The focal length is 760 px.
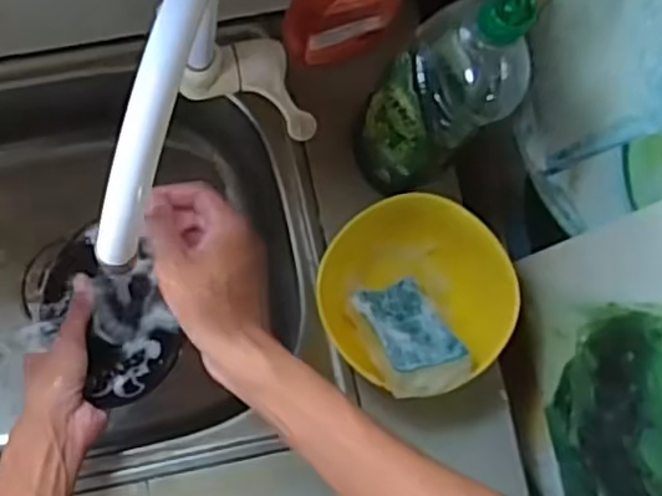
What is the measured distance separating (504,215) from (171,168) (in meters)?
0.337

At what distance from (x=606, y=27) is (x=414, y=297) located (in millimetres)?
238

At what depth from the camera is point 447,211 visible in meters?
0.671

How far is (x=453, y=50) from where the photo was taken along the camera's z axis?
53.3cm

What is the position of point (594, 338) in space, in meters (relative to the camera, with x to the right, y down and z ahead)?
(0.201, 0.075, 0.636)

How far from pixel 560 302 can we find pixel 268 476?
285 mm

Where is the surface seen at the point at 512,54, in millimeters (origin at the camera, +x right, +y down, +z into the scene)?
(111, -121, 535)

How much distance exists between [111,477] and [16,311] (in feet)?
0.800

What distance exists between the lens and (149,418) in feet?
2.681

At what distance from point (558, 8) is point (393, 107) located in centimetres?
13.8

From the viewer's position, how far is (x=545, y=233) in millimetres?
685

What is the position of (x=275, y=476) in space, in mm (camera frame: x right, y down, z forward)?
(-47, 193, 622)

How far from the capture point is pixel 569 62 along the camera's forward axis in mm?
624

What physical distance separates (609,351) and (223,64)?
1.215 feet

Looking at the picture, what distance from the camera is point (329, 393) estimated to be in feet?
1.470

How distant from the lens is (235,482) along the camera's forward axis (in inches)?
24.47

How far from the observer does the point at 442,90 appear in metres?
0.550

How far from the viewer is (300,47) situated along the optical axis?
0.696 metres
